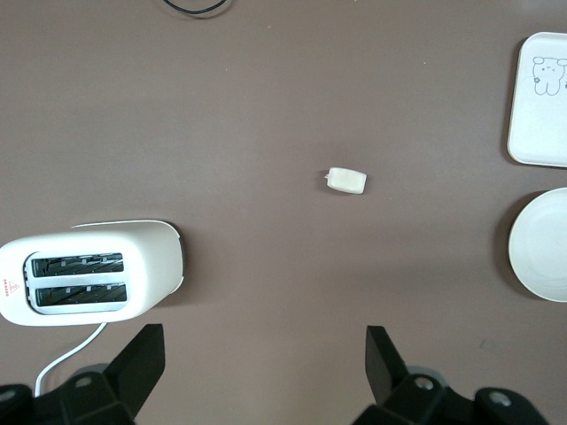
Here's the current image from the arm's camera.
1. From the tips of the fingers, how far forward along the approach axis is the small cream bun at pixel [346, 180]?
41.4 cm
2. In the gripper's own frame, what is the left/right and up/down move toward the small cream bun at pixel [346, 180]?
Right: 11.0 cm, up: 8.6 cm
